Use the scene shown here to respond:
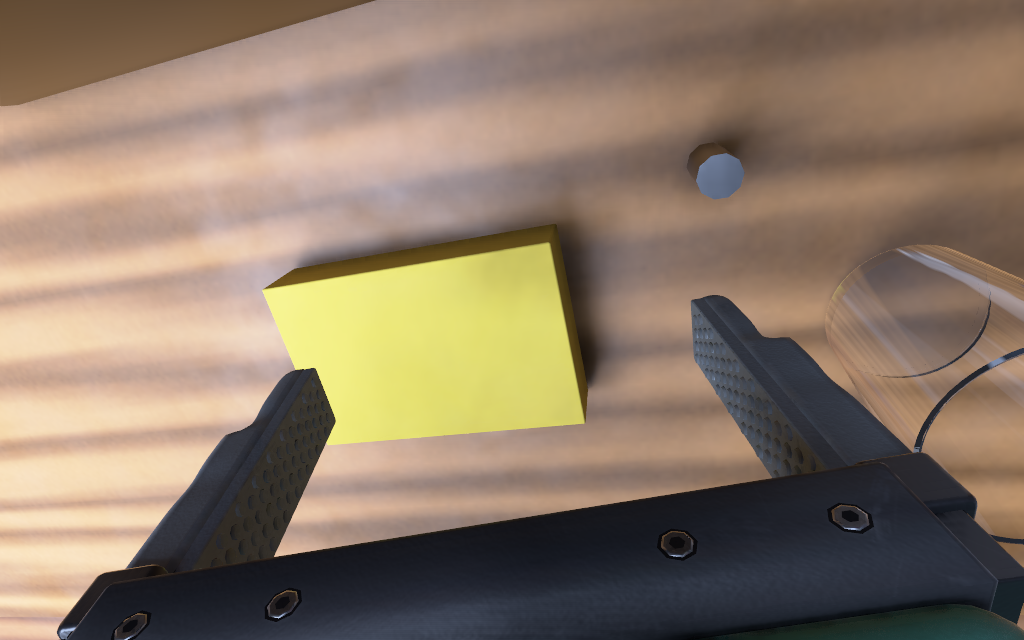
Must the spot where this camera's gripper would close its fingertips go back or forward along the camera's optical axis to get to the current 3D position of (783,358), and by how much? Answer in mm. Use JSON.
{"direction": "back", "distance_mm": 44}

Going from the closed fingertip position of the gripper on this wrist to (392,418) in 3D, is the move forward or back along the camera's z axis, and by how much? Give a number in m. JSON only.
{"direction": "forward", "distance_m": 0.097}

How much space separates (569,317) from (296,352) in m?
0.126

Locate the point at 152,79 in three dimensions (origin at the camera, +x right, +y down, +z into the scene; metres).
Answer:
(-0.156, -0.105, 0.239)

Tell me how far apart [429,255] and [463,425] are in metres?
0.081

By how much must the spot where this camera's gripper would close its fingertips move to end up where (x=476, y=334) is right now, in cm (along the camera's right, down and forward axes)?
(-1.3, -0.7, 7.0)

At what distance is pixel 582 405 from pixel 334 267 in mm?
128

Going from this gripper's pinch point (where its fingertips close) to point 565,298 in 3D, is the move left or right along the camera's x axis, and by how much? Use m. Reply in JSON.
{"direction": "right", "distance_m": 0.025}

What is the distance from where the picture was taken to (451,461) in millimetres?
303

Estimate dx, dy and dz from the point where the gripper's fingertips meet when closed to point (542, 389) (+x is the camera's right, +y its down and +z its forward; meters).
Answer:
(0.015, 0.018, 0.076)

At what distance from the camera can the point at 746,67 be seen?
20.1cm

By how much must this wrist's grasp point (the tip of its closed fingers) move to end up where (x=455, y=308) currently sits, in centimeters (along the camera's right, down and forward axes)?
(-2.2, -1.7, 6.7)

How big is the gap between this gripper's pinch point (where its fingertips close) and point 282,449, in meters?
0.065

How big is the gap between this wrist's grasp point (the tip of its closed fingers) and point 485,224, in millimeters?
96

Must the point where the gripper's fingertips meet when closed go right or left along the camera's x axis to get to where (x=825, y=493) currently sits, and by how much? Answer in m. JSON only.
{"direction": "right", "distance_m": 0.042}

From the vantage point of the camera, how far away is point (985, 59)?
7.43 inches

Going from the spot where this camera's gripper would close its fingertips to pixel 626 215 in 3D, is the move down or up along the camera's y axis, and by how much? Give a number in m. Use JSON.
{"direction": "up", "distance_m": 0.056}

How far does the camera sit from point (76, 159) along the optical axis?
262 mm

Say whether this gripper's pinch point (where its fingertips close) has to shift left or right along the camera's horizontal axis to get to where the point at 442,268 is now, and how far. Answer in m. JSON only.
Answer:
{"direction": "left", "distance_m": 0.026}

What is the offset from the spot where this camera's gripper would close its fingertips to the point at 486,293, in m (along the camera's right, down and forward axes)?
(-0.008, -0.024, 0.061)
